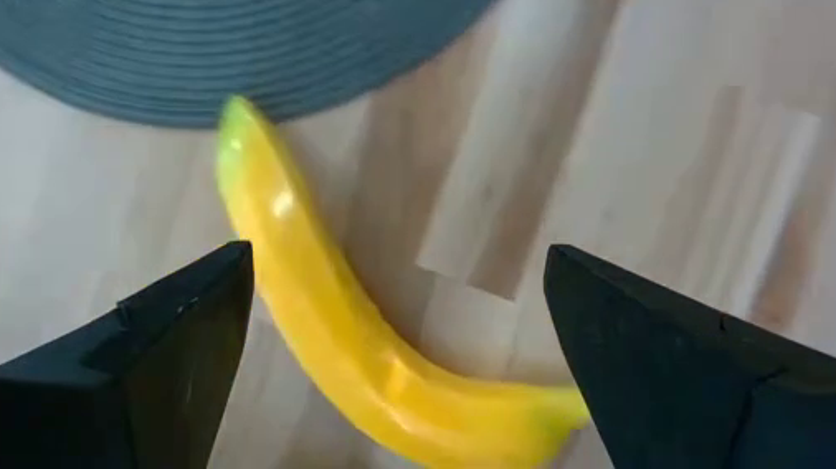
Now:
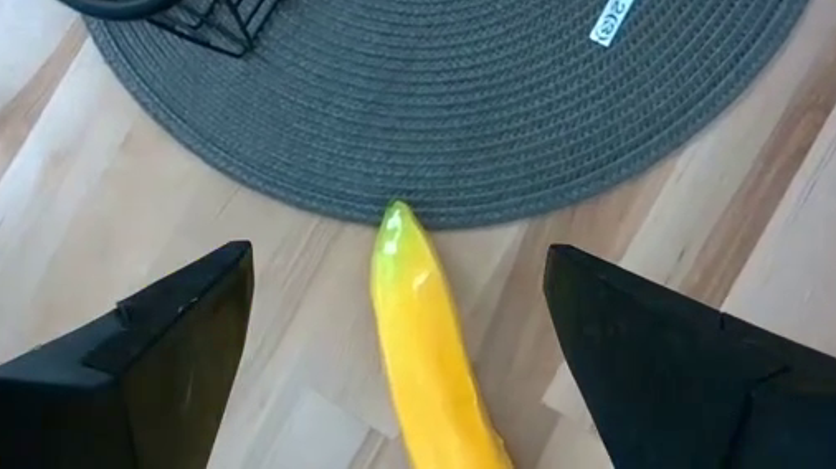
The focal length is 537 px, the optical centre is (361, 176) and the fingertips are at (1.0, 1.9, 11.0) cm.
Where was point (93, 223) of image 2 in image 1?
out of view
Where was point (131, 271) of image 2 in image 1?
[12, 221]
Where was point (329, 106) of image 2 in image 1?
[165, 21]
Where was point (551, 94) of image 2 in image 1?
out of view
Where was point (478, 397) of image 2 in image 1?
[354, 281]
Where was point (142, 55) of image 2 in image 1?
out of view
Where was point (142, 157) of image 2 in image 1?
[1, 108]
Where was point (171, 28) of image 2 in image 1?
out of view
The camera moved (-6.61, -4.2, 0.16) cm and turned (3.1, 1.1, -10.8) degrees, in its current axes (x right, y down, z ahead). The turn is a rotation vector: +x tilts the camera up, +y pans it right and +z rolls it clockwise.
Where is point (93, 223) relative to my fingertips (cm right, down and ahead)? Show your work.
Same point in image 1: out of view, so can't triangulate
Depth by eye: about 25.0 cm
Right of the camera = (x - centre x) * depth / focal length = (93 - 361) * 25.0 / 537 = -12.5 cm
Down from the camera = (y - centre y) * depth / focal length = (223 - 176) * 25.0 / 537 = 2.2 cm
Offset = (right, down, depth) - fingertips = (-12.5, 2.2, 25.0) - (1.0, 1.9, 11.0) = (-13.5, 0.3, 14.0) cm
Is that point where the fingertips would close? no
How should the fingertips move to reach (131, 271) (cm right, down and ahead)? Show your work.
Same point in image 1: (12, 221)
Lens distortion: small
Corrected for the turn = (12, 221) rotated by (-3.1, -1.1, 10.8) degrees = (-9, 183)
Shift in x = -9 - 131 = -140 px
Pixels from centre = -9 - 361 = -370 px
Depth = (focal length * move right - pixels from centre * move ahead) / shift = (537 * (-6.61) - (-370) * 0.16) / (-140) = (-3549.57 - (-59.2)) / (-140) = -3490.37 / (-140) = 24.9 cm
Right of the camera = (x - centre x) * depth / focal length = (131 - 361) * 24.9 / 537 = -10.7 cm
Down from the camera = (y - centre y) * depth / focal length = (271 - 176) * 24.9 / 537 = 4.4 cm
Offset = (right, down, depth) - fingertips = (-10.7, 4.4, 24.9) - (1.0, 1.9, 11.0) = (-11.7, 2.5, 13.9) cm
Is that point where the fingertips would close? no
